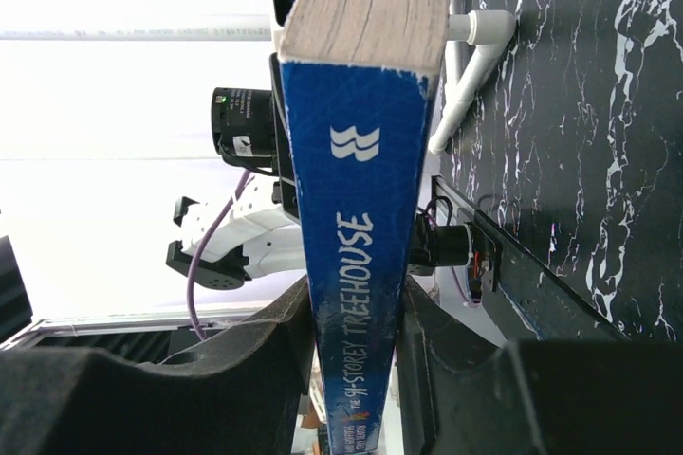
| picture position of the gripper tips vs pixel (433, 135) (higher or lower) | lower |
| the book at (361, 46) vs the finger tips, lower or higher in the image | higher |
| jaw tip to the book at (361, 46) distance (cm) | 10.1 |
